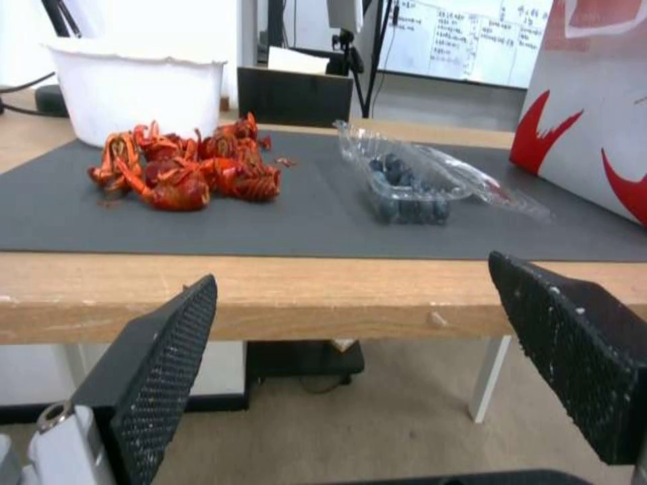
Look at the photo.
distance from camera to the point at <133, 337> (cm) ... 8.3
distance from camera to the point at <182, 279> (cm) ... 21.9
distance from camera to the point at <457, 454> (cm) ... 105.4
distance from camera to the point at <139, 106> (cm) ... 39.7
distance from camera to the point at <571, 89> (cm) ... 44.2
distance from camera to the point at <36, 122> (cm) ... 50.6
